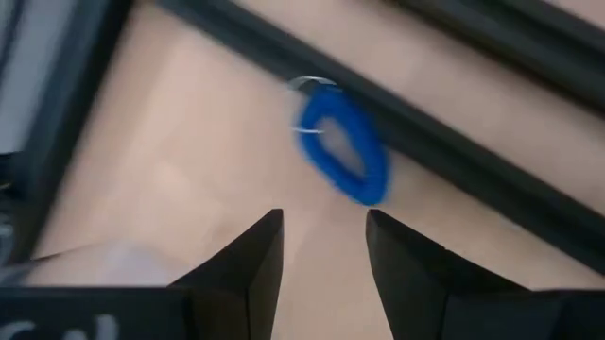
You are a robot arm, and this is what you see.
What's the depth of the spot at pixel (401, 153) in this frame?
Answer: 13.3 centimetres.
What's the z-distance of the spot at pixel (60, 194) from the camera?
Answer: 18.9 centimetres.
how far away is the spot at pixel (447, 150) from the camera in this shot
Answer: 12.7 centimetres.
